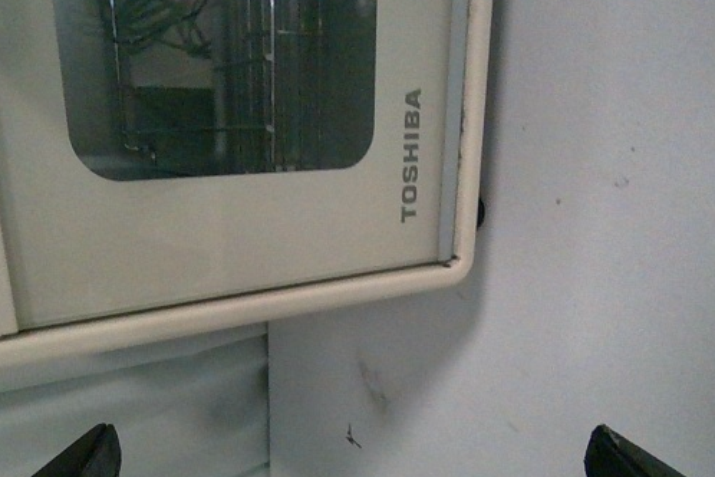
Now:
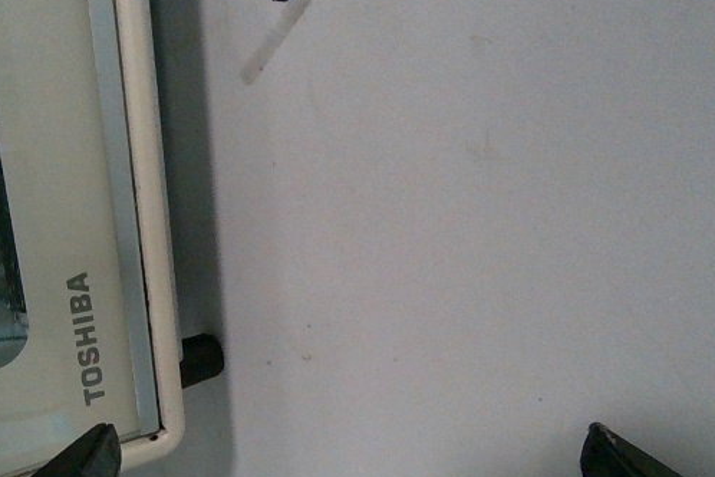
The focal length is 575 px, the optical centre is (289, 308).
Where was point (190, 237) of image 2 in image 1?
hidden
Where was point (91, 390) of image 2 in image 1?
[406, 207]
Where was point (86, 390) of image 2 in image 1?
[403, 207]
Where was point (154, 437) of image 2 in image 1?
[446, 265]
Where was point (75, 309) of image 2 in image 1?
[407, 124]
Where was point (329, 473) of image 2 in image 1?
[625, 300]
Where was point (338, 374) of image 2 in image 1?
[660, 193]
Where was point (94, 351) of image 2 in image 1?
[414, 169]
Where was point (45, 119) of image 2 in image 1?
out of view
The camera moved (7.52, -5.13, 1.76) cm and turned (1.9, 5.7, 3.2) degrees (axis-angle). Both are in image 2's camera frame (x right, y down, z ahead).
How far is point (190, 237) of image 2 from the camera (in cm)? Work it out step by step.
Match in image 1: hidden, so can't triangulate
Depth by eye ≈ 21.5 cm
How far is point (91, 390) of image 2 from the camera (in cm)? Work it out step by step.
Match in image 1: (406, 207)
Lens distortion: small
Corrected for the turn = (406, 207) rotated by (-1.9, -5.7, -3.2) degrees = (342, 223)
Disparity in x = 342 − 91 = 251 px
Pixels from centre = 342 − 289 = 53 px
Depth = (focal length × move right − pixels from centre × move ahead) / disparity = (575 × 7.52 − 53 × 1.76) / 251 = (4324 − 93.28) / 251 = 4230.72 / 251 = 16.9 cm
